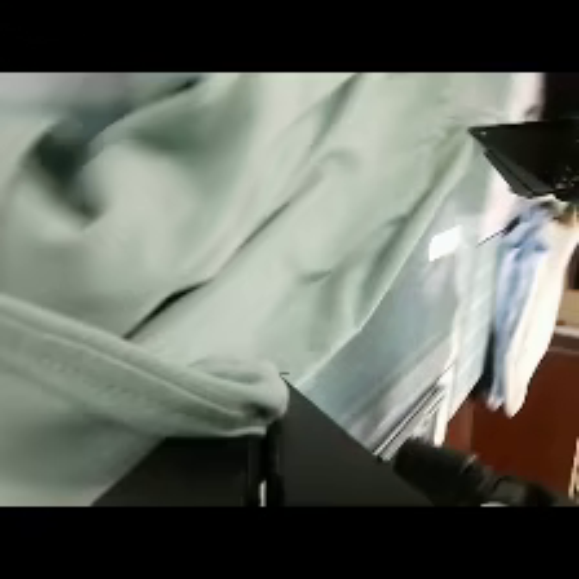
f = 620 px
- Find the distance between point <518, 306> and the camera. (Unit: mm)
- Looks like 1188 mm.
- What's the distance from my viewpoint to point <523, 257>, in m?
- Point <523, 257> sits about 1.174 m away.
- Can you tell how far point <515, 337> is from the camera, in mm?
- Point <515, 337> sits about 1190 mm away.
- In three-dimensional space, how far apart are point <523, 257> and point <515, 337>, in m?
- About 0.154 m.
